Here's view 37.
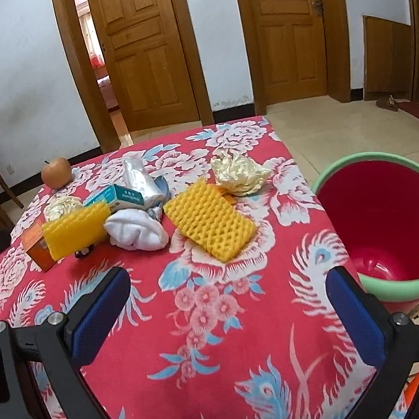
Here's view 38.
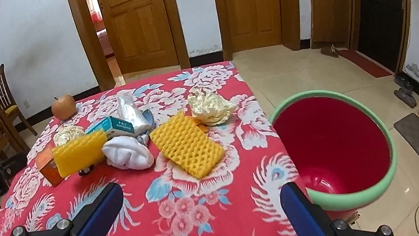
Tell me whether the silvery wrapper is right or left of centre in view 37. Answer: left
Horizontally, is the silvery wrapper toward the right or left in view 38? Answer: left
